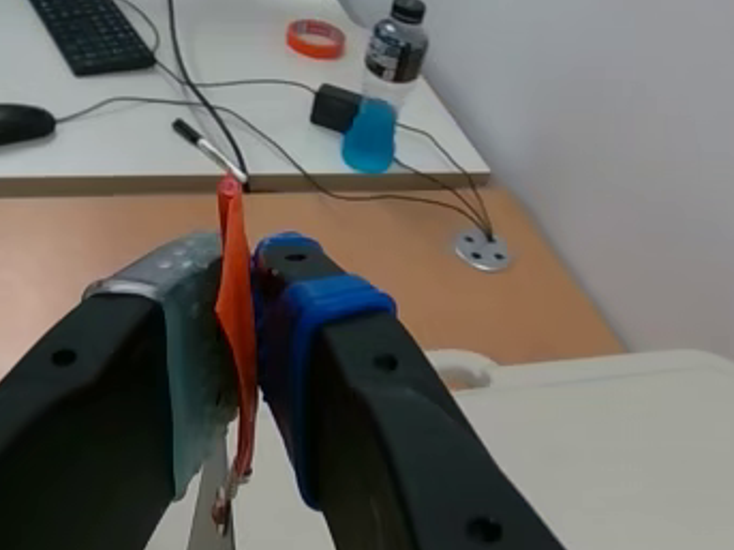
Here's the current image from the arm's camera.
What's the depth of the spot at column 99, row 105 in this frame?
1.024 m
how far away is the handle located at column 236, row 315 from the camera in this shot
0.115 m
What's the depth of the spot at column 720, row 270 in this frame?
0.812 m
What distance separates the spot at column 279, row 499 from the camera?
0.447 m
